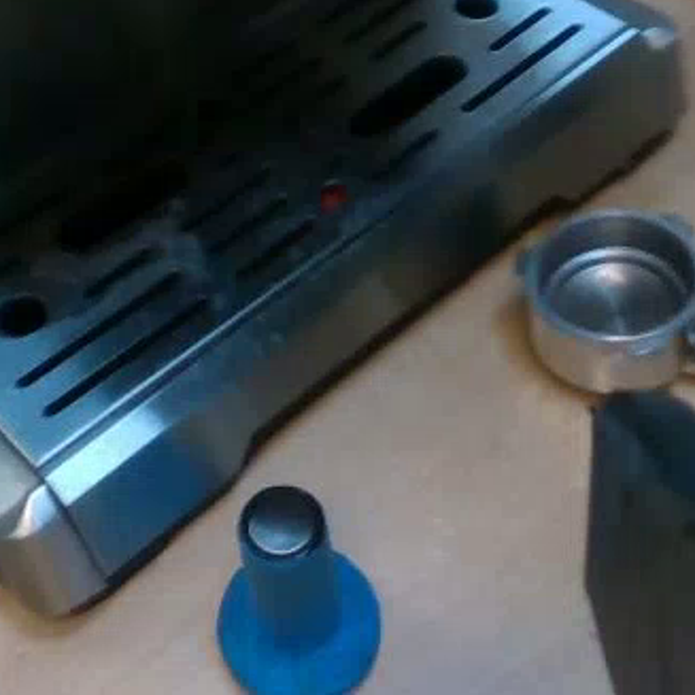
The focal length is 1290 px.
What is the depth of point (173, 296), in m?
0.431
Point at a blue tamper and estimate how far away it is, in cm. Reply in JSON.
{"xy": [298, 611], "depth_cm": 36.7}
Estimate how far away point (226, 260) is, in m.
0.439
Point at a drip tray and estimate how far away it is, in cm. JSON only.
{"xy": [298, 207], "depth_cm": 45.3}
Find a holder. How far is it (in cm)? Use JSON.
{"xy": [613, 302], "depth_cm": 46.3}
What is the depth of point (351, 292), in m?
0.432
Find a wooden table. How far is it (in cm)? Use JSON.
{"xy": [466, 462], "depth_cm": 43.9}
